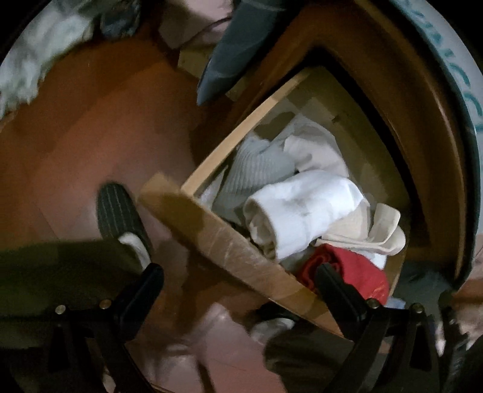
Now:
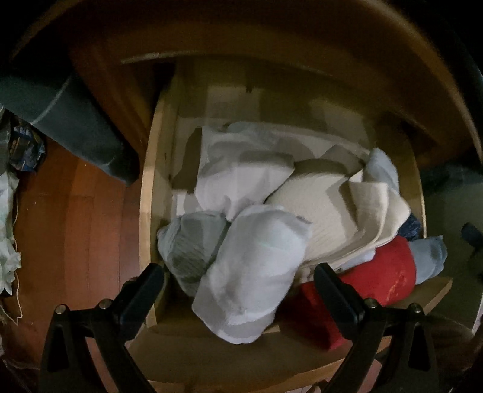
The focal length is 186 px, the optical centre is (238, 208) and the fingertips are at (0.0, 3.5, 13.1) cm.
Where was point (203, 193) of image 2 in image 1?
[292, 143]
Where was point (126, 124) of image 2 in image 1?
[271, 66]
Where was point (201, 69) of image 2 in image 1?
[322, 84]
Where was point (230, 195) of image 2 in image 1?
[313, 155]
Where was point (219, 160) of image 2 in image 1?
[313, 136]
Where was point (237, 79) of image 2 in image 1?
[334, 108]
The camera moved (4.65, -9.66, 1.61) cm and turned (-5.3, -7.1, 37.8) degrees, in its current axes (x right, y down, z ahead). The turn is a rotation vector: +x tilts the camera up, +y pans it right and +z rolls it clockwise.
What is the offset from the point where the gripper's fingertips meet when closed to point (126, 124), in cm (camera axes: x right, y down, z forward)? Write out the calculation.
In image 1: (271, 66)
Lens distortion: too large to triangulate
Depth by eye: about 13.7 cm
Right of the camera: about -10.4 cm
Down from the camera: about -7.7 cm
From the fingertips = (right, down, depth) - fingertips = (-10.4, -7.7, 13.7) - (0.0, 3.5, 13.1) = (-10.4, -11.2, 0.6) cm
Between the fingers? no
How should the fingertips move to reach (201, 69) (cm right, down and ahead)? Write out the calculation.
In image 1: (322, 84)
Lens distortion: too large to triangulate
Depth by eye: about 17.8 cm
Right of the camera: about -4.6 cm
Down from the camera: about -17.1 cm
From the fingertips = (right, down, depth) - fingertips = (-4.6, -17.1, 17.8) - (0.0, 3.5, 13.1) = (-4.6, -20.6, 4.7) cm
Between the fingers? no
